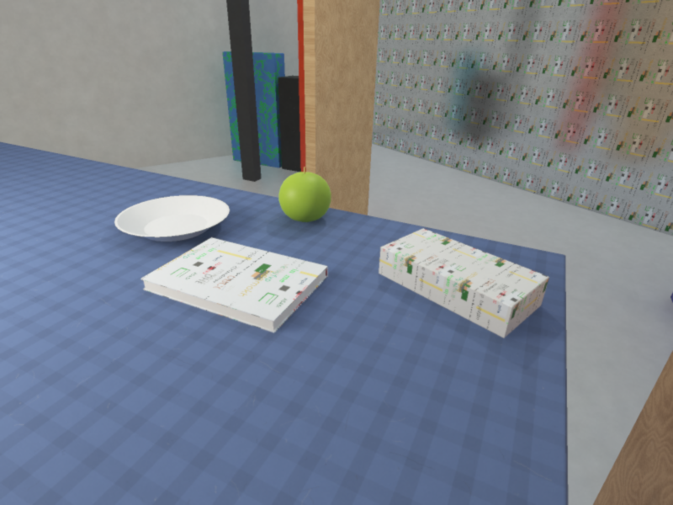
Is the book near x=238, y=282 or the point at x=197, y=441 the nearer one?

The point at x=197, y=441 is closest.

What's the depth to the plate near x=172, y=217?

It's roughly 66.4 centimetres from the lens.

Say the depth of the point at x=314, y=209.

62.8 centimetres or so.

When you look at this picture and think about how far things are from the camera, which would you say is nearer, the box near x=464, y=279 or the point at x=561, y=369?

The closer one is the point at x=561, y=369.

